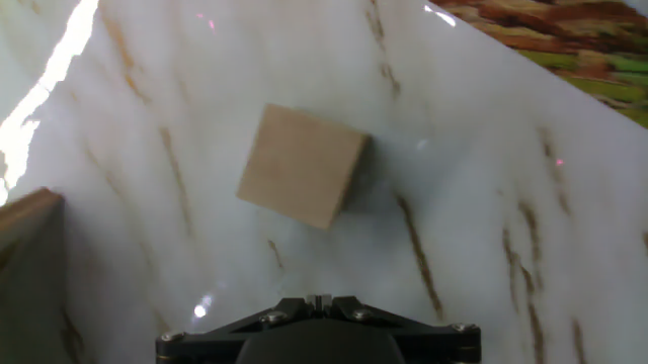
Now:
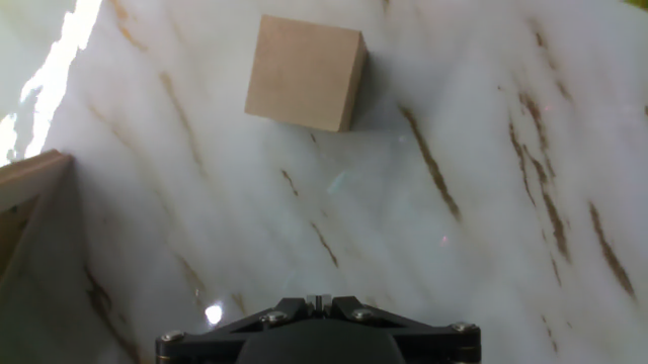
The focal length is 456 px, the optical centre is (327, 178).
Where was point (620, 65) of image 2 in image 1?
[623, 188]
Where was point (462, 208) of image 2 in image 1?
[445, 305]
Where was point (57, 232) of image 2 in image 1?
[38, 268]
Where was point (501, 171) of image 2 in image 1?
[490, 275]
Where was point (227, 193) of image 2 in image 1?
[212, 255]
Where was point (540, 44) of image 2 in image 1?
[547, 155]
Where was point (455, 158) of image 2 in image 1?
[445, 255]
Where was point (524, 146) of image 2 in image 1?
[516, 254]
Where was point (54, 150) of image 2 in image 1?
[45, 188]
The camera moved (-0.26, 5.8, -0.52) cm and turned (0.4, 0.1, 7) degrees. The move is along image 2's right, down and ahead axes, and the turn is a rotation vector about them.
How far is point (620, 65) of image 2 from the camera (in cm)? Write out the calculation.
Match in image 1: (623, 188)
Lens distortion: small
Without the rotation = (623, 188) rotated by (-0.4, -0.1, -7) degrees = (621, 155)
Parallax in y = 155 - 65 = 90 px
Pixels from centre = 155 - 178 = -23 px
Depth = (focal length * move down - pixels from centre * move ahead) / parallax = (456 * 5.8 - (-23) * (-0.52)) / 90 = (2644.8 - 11.96) / 90 = 2632.84 / 90 = 29.3 cm
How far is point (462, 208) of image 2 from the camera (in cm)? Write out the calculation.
Match in image 1: (445, 305)
Lens distortion: small
Without the rotation = (445, 305) rotated by (-0.4, -0.1, -7) degrees = (459, 293)
Parallax in y = 293 - 208 = 85 px
Pixels from centre = 293 - 178 = 115 px
Depth = (focal length * move down - pixels from centre * move ahead) / parallax = (456 * 5.8 - 115 * (-0.52)) / 85 = (2644.8 - (-59.8)) / 85 = 2704.6 / 85 = 31.8 cm
